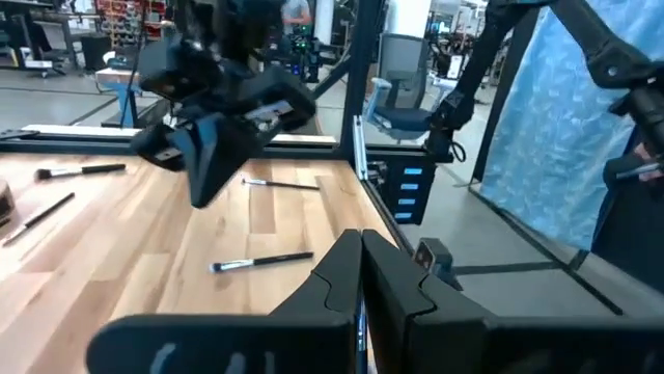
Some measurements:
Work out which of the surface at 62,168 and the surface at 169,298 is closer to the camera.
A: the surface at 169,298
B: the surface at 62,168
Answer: A: the surface at 169,298
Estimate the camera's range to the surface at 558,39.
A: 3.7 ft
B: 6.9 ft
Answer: B: 6.9 ft
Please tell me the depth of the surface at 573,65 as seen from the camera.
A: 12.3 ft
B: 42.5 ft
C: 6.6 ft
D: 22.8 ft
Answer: C: 6.6 ft
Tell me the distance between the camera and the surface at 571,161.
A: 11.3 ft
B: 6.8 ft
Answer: B: 6.8 ft
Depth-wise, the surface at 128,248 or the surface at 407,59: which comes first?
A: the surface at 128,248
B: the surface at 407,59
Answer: A: the surface at 128,248
